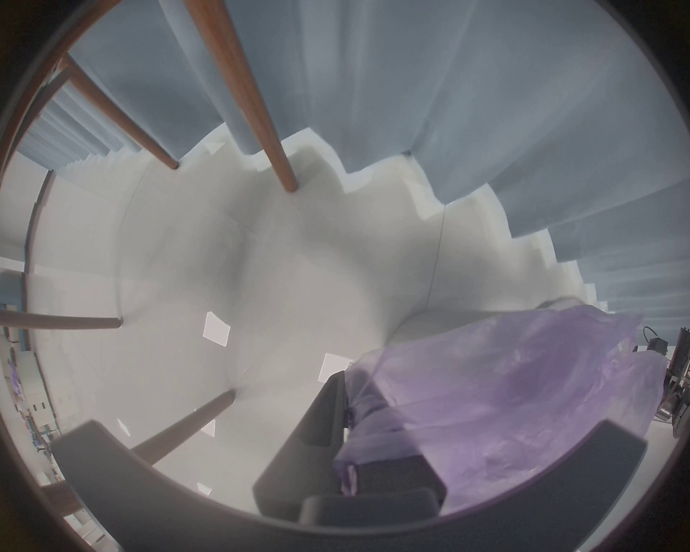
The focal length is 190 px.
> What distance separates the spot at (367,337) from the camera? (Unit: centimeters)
Approximately 30.6cm.
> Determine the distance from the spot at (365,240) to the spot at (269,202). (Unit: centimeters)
Approximately 19.4cm.
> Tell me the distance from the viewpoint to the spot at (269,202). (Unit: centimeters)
Approximately 32.5cm.
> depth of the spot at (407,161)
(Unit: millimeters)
Approximately 347mm.
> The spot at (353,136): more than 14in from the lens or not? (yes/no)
No.
